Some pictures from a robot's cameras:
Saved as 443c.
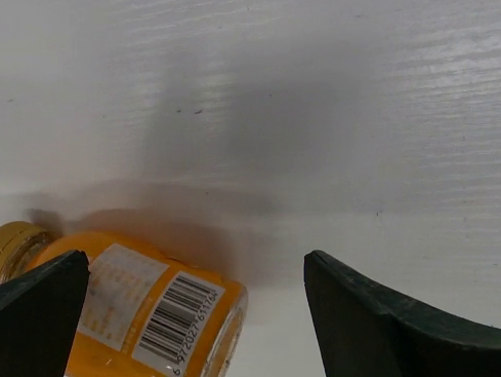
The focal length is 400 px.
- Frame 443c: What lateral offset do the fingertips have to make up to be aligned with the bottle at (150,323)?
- Left 0.5 in.
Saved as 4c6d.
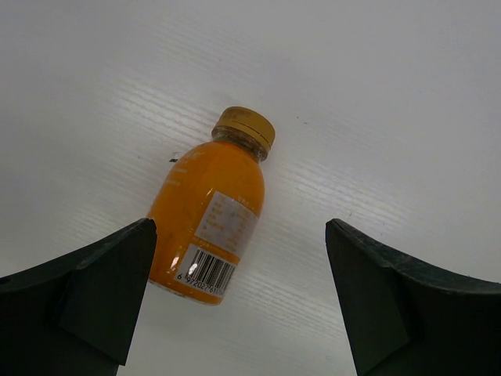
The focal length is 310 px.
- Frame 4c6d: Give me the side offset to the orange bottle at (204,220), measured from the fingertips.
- Left 0.8 in.
